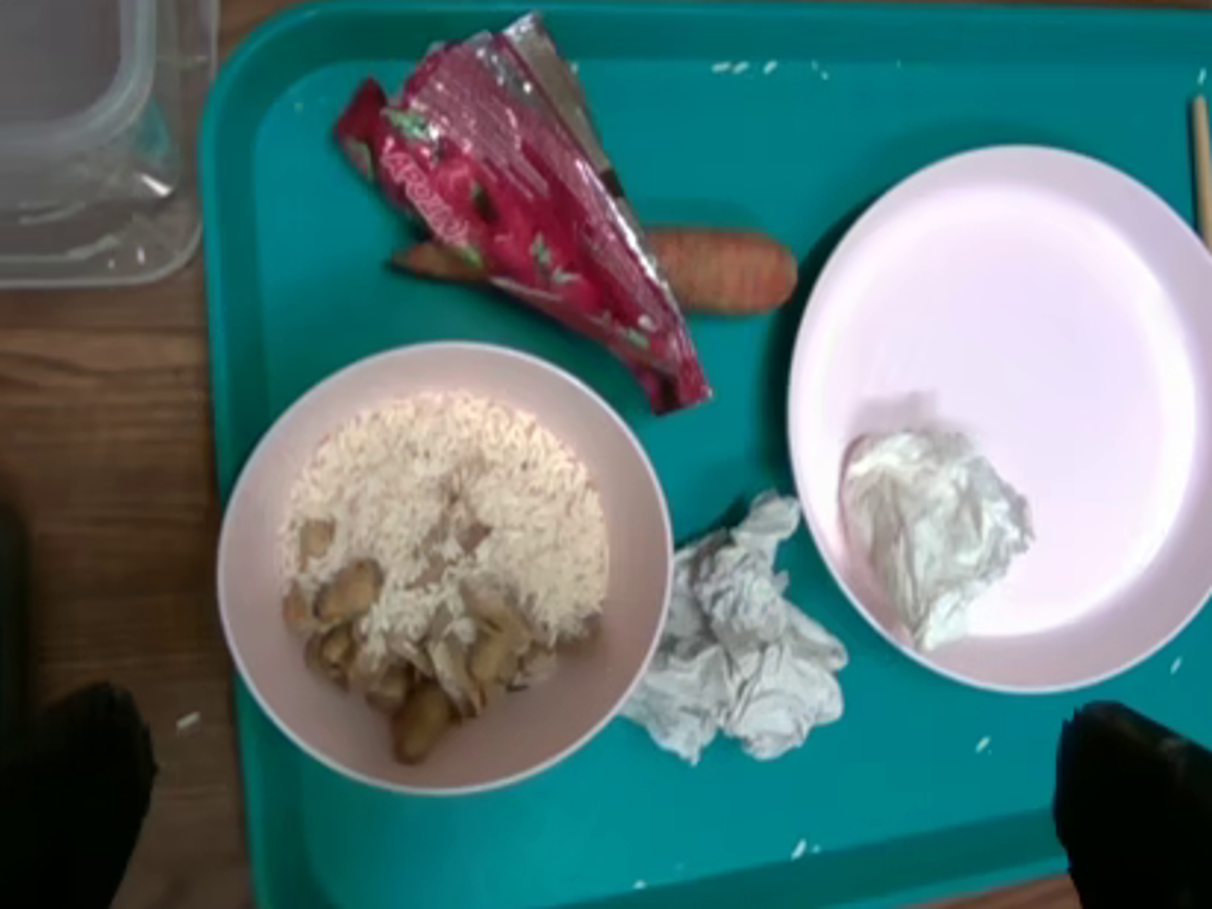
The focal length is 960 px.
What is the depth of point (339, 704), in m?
0.27
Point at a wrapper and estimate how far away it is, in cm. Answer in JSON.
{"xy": [480, 157], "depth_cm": 27.7}
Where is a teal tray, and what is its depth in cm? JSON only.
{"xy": [892, 819], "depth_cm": 32.9}
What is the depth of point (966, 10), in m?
0.33
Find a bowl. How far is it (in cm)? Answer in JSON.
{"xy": [539, 722], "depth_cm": 27.2}
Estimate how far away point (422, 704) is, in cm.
26.9
